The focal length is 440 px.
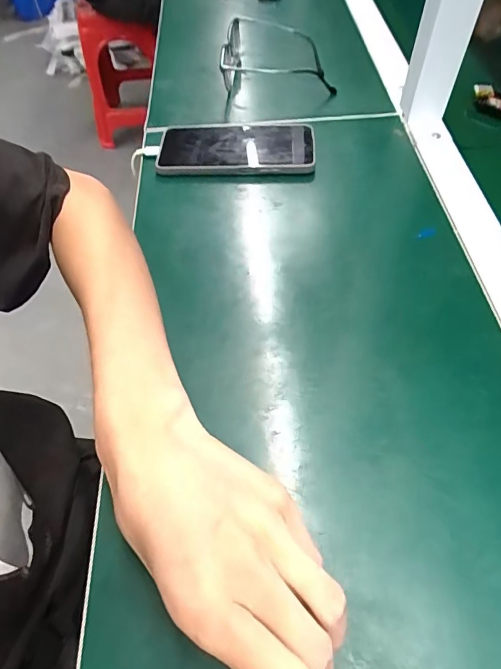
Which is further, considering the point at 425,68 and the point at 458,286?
the point at 425,68

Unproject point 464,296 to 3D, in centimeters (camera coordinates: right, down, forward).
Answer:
(17.2, -3.1, 35.1)

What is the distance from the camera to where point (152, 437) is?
235mm

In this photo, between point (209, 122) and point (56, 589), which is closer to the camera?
point (56, 589)

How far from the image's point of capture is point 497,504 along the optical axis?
26.4 cm

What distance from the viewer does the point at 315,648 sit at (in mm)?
180

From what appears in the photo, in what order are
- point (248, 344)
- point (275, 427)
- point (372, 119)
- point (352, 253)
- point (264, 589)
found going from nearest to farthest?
point (264, 589)
point (275, 427)
point (248, 344)
point (352, 253)
point (372, 119)

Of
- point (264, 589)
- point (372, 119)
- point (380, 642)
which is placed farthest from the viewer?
point (372, 119)

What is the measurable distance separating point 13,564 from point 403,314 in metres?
0.332

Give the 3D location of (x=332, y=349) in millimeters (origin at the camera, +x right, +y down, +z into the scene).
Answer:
(62, 11, 330)

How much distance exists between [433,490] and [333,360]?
107 mm

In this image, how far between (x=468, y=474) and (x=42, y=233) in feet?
1.119

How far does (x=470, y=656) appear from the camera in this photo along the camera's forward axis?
22.5cm

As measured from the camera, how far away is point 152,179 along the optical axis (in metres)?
0.467

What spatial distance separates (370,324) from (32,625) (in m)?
0.343

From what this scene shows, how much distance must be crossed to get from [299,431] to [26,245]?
23.7 centimetres

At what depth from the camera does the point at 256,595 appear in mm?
177

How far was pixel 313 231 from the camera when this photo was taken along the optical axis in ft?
1.360

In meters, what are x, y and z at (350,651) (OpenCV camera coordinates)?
(0.052, 0.165, 0.229)

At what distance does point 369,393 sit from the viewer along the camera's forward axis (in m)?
0.307

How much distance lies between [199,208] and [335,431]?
26.4 cm

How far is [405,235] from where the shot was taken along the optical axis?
40.1 centimetres

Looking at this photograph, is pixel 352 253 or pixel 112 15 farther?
pixel 112 15
